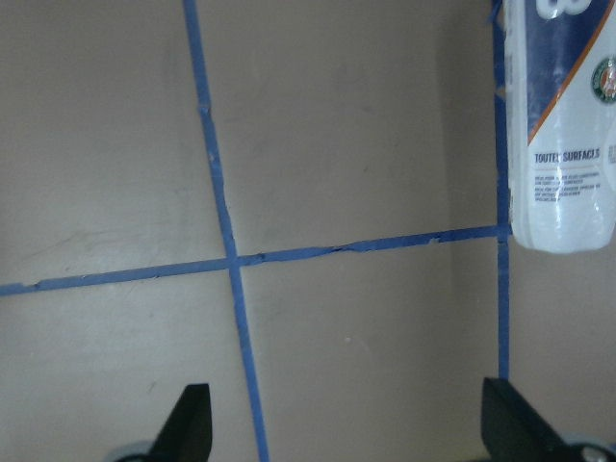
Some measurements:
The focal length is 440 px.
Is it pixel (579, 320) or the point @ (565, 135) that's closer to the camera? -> point @ (565, 135)
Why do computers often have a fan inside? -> The fan moves air through the computer to keep its parts from overheating.
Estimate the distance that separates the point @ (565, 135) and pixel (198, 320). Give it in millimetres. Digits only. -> 330
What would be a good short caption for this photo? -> Bottle on a blue-lined surface
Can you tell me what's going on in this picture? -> A white and dark blue bottle with an orange stripe and the words "Toutes Surfaces" sits on a plain grayish-brown surface divided by blue lines, with dark gripper tips showing at the bottom edge.
